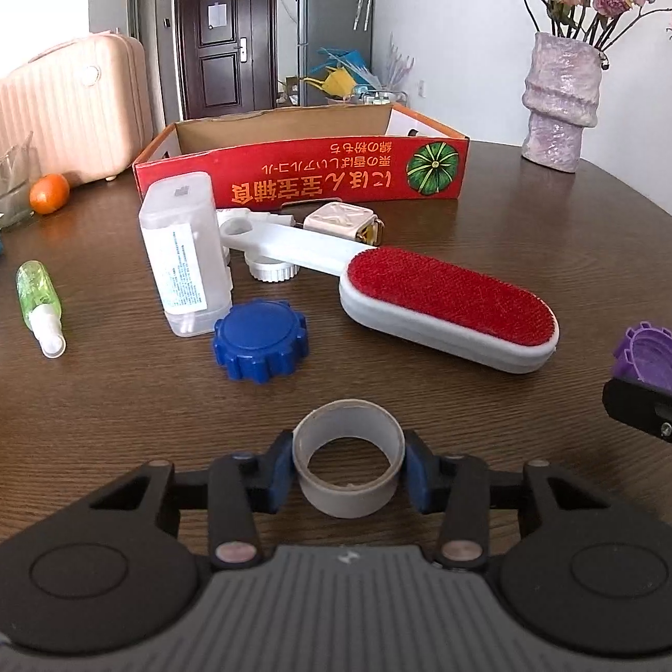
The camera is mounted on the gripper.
If the image were rotated 90 degrees counterclockwise, would the lilac vase be above or below the green spray bottle at (40, 300)?
Answer:
above
As the camera sees it, on which side, right or left, is the lilac vase free to be touched without a sideways swipe also catching the blue toothed cap at (260, 340)?
Answer:
right
If a photographer sorted just the lilac vase and the blue toothed cap at (260, 340) into near and far layers, would the lilac vase go in the background or the foreground?
Answer:
the background
If I drag the green spray bottle at (40, 300) straight toward the blue toothed cap at (260, 340), which way does it move in the image, left or right?
Answer:
right
If a background remover erased everything farther away than the nearer of the lilac vase and the green spray bottle at (40, 300), would the lilac vase survive?
Answer:
no
